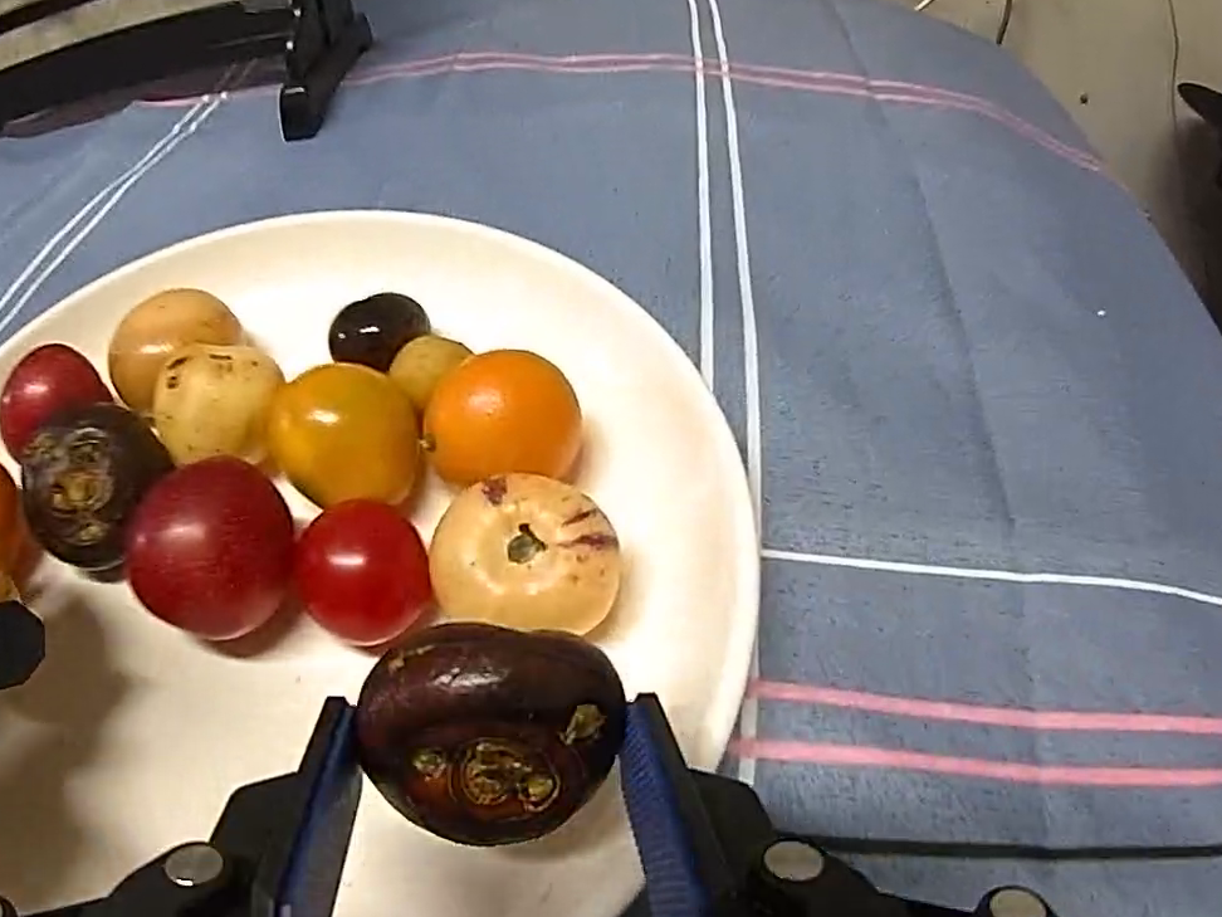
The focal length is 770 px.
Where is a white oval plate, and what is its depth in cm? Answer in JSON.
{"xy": [42, 791], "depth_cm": 16.5}
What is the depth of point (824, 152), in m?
0.282
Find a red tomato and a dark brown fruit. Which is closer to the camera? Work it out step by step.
Red tomato: at (363, 565), depth ≈ 16.6 cm
Dark brown fruit: at (482, 730), depth ≈ 10.7 cm
Depths: 10.7 < 16.6
Closer to the camera: dark brown fruit
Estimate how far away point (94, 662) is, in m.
0.187
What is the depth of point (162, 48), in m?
0.390
